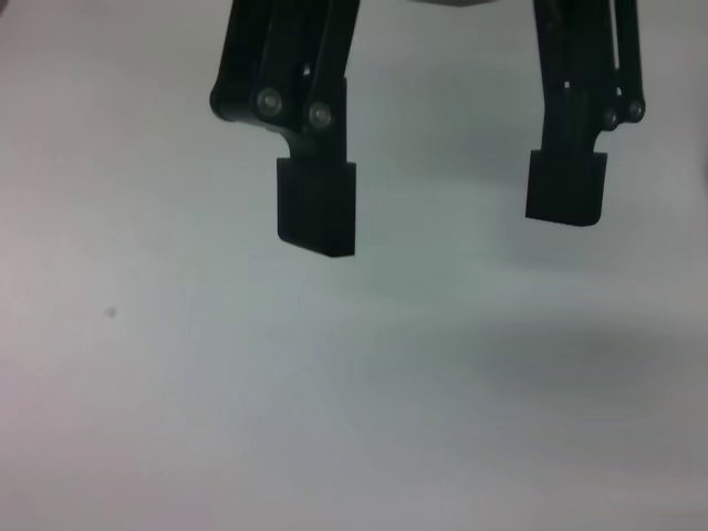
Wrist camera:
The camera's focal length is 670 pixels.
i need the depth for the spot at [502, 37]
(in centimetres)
36.4 centimetres
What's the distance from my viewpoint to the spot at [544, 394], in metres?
0.227 metres
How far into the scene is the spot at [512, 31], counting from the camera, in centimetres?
36.8 centimetres
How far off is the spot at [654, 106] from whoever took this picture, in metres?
0.334 metres
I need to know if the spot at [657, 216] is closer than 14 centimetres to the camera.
No
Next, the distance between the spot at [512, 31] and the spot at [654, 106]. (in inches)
3.4 inches
